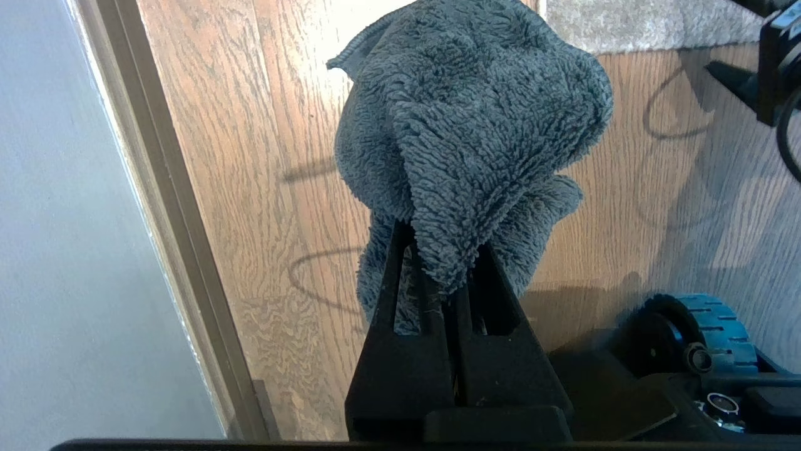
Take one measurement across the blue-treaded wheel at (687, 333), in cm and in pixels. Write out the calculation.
Physical size: about 13.4 cm
Endpoints: (629, 333), (747, 334)
Apparent size = sqrt((747 - 629)^2 + (334 - 333)^2) = 118 px
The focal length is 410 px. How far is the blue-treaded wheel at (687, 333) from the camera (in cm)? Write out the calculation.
Depth = focal length * physical size / apparent size = 410 * 13.4 / 118 = 46.6 cm
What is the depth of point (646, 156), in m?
0.47
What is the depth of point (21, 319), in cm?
30.3
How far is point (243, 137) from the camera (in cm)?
46.3
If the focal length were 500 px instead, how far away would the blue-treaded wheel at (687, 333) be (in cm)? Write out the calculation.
Depth = focal length * physical size / apparent size = 500 * 13.4 / 118 = 56.8 cm
